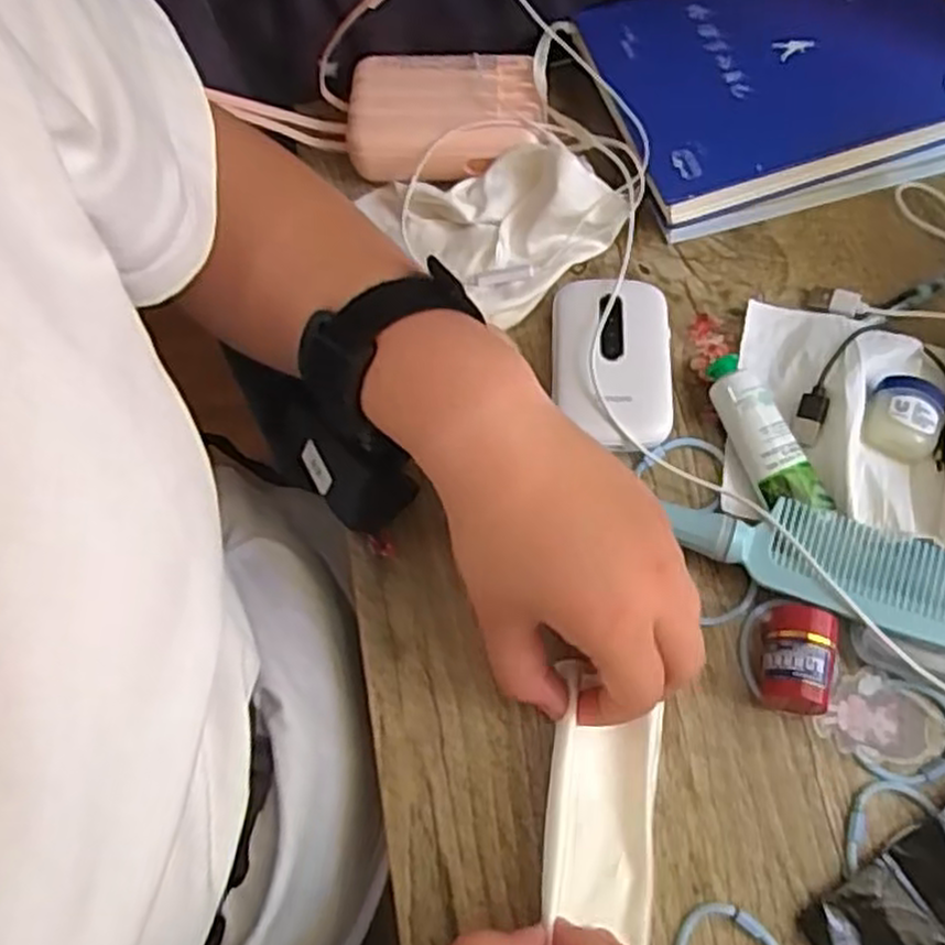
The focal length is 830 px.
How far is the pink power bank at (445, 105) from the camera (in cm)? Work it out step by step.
Endpoints: (347, 119), (542, 116)
Real size ~ 10.8 cm
Size in pixels = sqrt((542 - 347)**2 + (119 - 116)**2) = 195 px
Distance from the camera = focal length * real size / size in pixels = 830 * 10.8 / 195 = 46.0 cm
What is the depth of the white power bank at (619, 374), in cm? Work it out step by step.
Endpoints: (612, 279), (612, 450)
Real size ~ 8.6 cm
Size in pixels = 450 - 279 = 171 px
Distance from the camera = focal length * real size / size in pixels = 830 * 8.6 / 171 = 41.7 cm
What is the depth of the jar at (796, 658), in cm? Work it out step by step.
Endpoints: (796, 602), (797, 714)
Real size ~ 4.9 cm
Size in pixels = sqrt((797 - 796)**2 + (714 - 602)**2) = 112 px
Distance from the camera = focal length * real size / size in pixels = 830 * 4.9 / 112 = 36.3 cm
